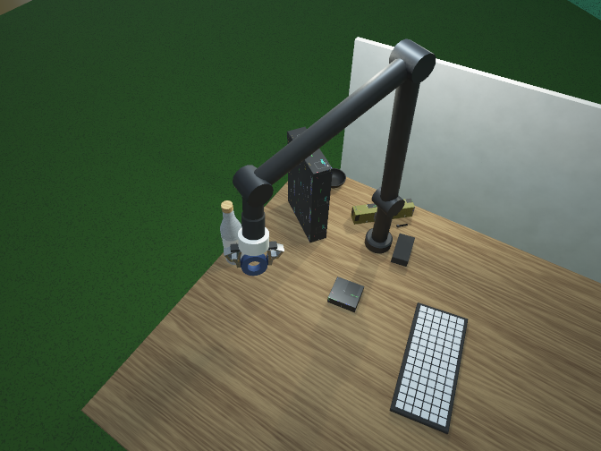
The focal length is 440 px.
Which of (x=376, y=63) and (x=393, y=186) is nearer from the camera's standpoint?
(x=393, y=186)

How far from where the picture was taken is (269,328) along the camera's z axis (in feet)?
3.82

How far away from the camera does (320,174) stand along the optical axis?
1135 millimetres

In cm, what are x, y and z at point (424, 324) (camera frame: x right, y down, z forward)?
(31.7, 25.4, 116.3)

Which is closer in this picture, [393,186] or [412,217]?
[393,186]

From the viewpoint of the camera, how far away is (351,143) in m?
1.86

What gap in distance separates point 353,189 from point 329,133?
64.0cm

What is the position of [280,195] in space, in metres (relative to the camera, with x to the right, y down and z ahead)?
(-0.068, -0.100, 1.469)

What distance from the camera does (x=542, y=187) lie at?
1538 millimetres

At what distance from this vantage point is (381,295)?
4.048ft

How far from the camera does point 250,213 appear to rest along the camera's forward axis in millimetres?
909

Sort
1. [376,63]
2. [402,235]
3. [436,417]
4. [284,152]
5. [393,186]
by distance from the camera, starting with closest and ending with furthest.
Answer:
[284,152]
[436,417]
[393,186]
[402,235]
[376,63]

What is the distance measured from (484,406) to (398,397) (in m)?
0.20

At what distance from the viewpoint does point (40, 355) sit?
2067 mm

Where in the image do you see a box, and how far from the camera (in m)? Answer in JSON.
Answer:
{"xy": [345, 294], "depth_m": 1.204}

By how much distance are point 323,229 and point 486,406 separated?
0.60 m

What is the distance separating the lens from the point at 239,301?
1.21 metres

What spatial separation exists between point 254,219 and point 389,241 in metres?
0.53
